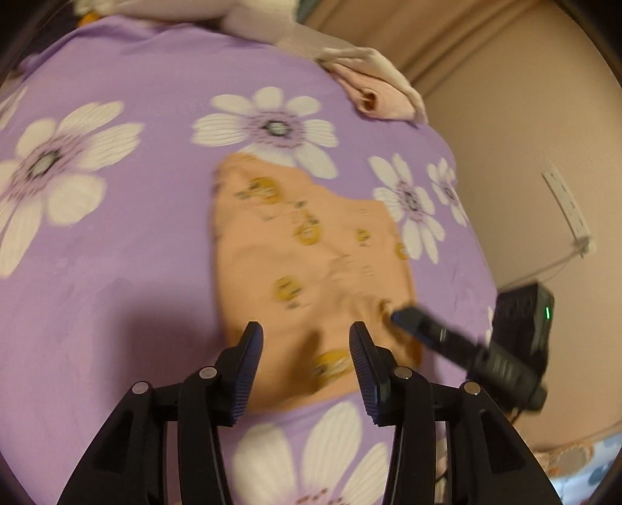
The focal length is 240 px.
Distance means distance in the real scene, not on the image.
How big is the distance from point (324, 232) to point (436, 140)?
69.2 centimetres

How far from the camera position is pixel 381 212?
32.7cm

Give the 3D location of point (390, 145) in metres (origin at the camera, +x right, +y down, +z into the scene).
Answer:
(0.184, -0.275, 0.472)

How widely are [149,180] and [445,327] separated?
11.60 inches

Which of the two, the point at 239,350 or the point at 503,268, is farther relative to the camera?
the point at 503,268

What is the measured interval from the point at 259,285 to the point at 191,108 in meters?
0.28

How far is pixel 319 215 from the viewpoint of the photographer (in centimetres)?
25.6

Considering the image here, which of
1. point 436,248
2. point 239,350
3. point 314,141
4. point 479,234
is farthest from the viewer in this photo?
point 479,234

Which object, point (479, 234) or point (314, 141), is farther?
point (479, 234)

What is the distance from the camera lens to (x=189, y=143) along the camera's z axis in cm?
23.1

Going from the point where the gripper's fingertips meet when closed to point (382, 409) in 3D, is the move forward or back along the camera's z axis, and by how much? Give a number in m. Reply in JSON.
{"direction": "back", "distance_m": 0.064}

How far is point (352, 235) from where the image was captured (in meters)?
0.28

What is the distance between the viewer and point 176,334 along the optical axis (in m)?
0.15

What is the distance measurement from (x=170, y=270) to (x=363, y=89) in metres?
0.51

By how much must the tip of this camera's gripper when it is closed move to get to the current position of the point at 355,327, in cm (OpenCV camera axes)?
(2.2, -0.6, -2.0)

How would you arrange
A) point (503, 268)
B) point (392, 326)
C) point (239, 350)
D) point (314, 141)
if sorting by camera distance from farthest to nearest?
point (503, 268) → point (314, 141) → point (392, 326) → point (239, 350)

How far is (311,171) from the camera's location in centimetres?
31.8

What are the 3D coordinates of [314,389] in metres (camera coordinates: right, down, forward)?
(0.004, 0.099, 0.176)

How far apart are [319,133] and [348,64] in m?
0.26

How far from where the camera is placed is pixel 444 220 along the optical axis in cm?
51.1

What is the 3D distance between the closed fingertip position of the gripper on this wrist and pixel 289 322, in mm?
62

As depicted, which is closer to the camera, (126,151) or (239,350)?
(239,350)

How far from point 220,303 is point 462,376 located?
0.39 metres

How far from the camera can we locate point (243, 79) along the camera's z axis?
12.67 inches

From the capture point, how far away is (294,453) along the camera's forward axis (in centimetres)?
15.2

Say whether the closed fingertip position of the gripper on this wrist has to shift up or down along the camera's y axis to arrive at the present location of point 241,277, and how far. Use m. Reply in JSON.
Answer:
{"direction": "up", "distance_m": 0.027}

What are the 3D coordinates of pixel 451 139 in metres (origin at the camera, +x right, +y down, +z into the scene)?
(0.792, -0.712, 1.032)
